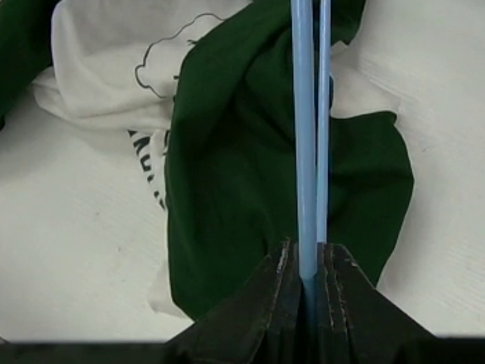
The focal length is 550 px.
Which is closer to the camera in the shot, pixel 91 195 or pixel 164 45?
pixel 164 45

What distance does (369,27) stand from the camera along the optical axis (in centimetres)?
43.6

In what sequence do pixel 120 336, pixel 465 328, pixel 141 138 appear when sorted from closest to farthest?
pixel 465 328, pixel 120 336, pixel 141 138

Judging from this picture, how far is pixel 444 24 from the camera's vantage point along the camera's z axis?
42.2 centimetres

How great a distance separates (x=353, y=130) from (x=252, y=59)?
0.297ft

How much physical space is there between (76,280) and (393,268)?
249mm

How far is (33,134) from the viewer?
0.486 m

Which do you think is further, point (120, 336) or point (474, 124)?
point (120, 336)

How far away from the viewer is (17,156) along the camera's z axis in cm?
48.5

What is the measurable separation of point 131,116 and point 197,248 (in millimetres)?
131

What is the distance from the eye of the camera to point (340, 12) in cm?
40.3

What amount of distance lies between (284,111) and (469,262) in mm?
179

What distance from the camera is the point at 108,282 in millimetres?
443

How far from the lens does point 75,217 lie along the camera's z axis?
46.1 centimetres

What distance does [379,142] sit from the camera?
36.9 cm

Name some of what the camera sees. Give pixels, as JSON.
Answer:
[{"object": "wires", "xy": [302, 58]}]

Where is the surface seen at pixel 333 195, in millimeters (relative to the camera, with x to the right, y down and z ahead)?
(63, 9, 366)

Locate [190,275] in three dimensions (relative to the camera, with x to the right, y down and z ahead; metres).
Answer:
(-0.032, 0.060, 0.357)
